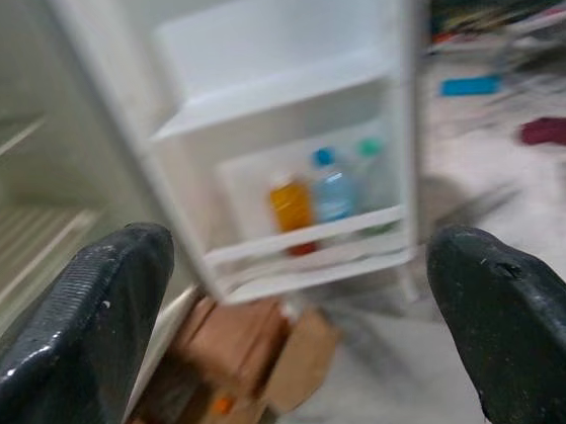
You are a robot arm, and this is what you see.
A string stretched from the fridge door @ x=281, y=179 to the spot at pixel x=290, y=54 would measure one hundred eighty-two millimetres.
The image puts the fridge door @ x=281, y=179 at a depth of six hundred thirty-three millimetres.
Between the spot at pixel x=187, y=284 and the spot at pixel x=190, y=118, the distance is four hundred three millimetres.
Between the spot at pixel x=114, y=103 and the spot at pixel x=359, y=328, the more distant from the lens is the spot at pixel x=359, y=328.
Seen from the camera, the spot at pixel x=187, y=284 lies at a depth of eight hundred twenty-nine millimetres.
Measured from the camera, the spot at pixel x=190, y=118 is five hundred thirty-eight millimetres away.
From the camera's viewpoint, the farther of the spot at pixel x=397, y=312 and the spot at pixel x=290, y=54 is the spot at pixel x=397, y=312.
